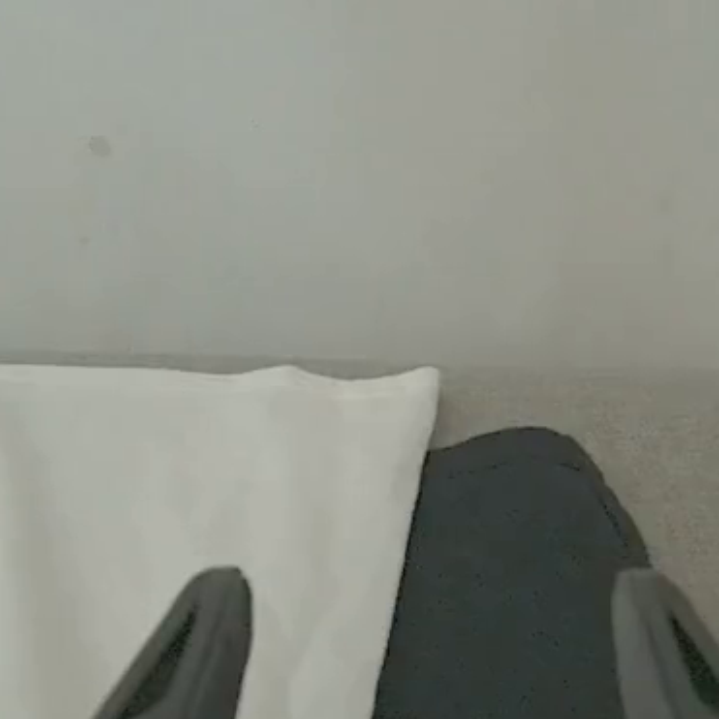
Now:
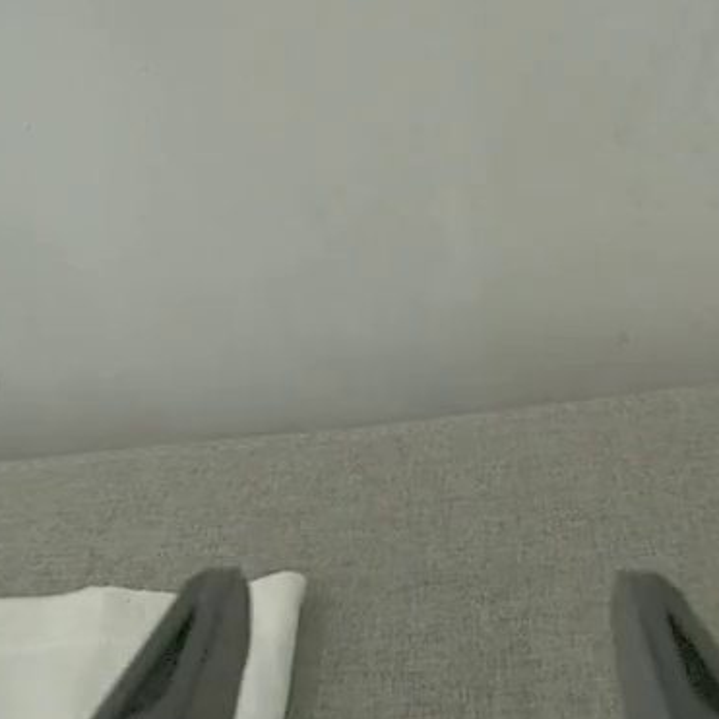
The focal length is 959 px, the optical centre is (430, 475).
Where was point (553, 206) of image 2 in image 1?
[617, 235]
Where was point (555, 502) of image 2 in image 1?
[624, 377]
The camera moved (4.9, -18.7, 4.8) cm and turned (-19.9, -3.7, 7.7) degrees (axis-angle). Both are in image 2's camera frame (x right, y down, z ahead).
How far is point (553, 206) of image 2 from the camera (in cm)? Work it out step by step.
Same point in image 1: (617, 235)
Lens distortion: small
With the camera's turn undone = (617, 235) rotated by (19.9, 3.7, -7.7) degrees = (656, -212)
Parallax in y = -212 − 206 = -418 px
Pixels from centre = -212 − 475 = -687 px
Depth = (focal length × move down − pixels from centre × move ahead) / parallax = (959 × (-18.7) − (-687) × 4.8) / (-418) = (-17933.3 − (-3297.6)) / (-418) = -14635.7 / (-418) = 35.0 cm
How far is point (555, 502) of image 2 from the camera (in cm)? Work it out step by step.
Same point in image 1: (624, 377)
Lens distortion: small
With the camera's turn undone = (624, 377) rotated by (19.9, 3.7, -7.7) degrees = (674, -26)
Parallax in y = -26 − 502 = -528 px
Pixels from centre = -26 − 475 = -501 px
Depth = (focal length × move down − pixels from centre × move ahead) / parallax = (959 × (-18.7) − (-501) × 4.8) / (-528) = (-17933.3 − (-2404.8)) / (-528) = -15528.5 / (-528) = 29.4 cm
